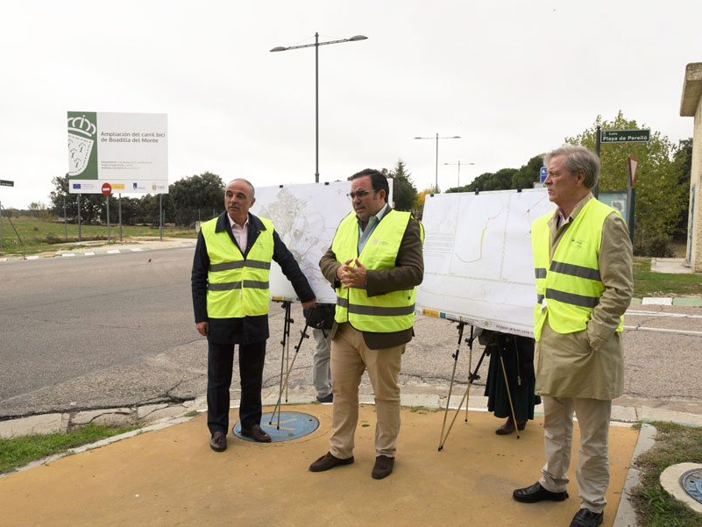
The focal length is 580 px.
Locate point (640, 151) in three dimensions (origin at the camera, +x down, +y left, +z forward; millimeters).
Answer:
(-5088, -13120, 26038)

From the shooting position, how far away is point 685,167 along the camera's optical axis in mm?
35638

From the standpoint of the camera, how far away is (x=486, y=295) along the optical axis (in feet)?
14.0

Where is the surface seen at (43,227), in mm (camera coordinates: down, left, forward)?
(-2546, 21789, 41159)

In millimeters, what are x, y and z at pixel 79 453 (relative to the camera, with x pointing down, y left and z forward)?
(1379, 1970, 4210)

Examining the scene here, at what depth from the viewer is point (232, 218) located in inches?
178

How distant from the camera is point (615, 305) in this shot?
2.83m

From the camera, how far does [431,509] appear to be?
3303mm

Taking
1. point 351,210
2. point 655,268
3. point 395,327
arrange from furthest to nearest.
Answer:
point 655,268, point 351,210, point 395,327

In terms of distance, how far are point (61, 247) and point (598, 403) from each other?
28598 mm

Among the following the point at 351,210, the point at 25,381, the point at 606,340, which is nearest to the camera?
the point at 606,340

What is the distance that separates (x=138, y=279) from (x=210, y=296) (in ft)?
38.1

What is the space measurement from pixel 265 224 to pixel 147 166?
36.5m

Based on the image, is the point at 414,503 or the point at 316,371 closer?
the point at 414,503

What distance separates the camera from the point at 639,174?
2587 cm

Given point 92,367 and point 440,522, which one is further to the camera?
point 92,367

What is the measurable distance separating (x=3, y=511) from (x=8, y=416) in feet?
7.15

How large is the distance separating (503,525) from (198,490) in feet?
6.05

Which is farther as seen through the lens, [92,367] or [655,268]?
[655,268]

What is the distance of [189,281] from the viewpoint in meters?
14.9

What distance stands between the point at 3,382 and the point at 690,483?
250 inches

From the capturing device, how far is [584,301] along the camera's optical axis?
2.99 metres

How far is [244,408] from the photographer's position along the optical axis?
4.62 metres
